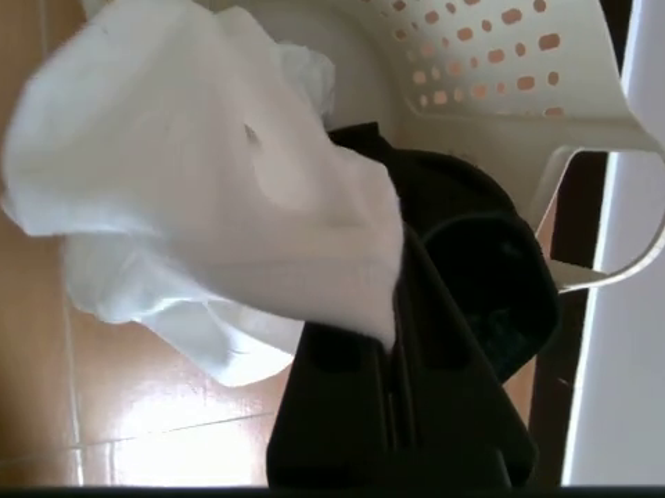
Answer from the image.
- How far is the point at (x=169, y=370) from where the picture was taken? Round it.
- I'd say 0.63 meters.
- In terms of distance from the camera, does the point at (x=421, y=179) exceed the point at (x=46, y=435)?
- no
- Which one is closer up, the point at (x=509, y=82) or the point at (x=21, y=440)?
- The point at (x=509, y=82) is nearer.
